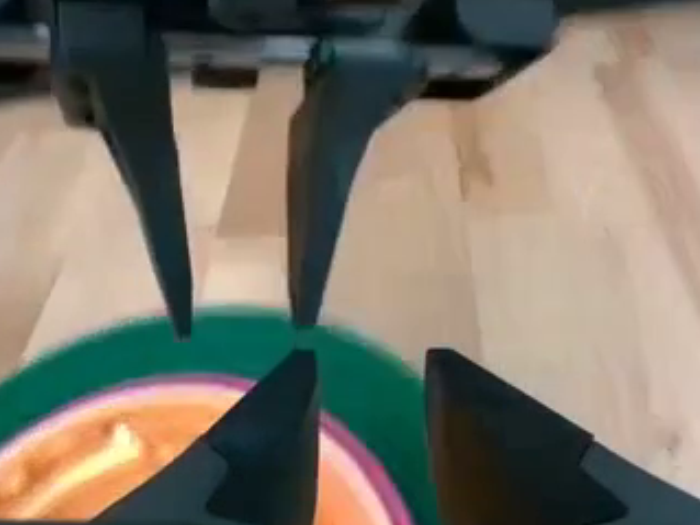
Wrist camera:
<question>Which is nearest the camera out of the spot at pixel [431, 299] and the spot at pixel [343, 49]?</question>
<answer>spot at pixel [343, 49]</answer>
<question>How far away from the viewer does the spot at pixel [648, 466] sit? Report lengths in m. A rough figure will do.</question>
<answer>0.28</answer>
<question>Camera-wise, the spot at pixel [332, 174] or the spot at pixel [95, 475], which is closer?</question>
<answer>spot at pixel [332, 174]</answer>
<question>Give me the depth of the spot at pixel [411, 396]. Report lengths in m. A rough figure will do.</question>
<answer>0.27</answer>
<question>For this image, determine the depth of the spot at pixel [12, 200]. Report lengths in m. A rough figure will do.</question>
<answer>0.48</answer>
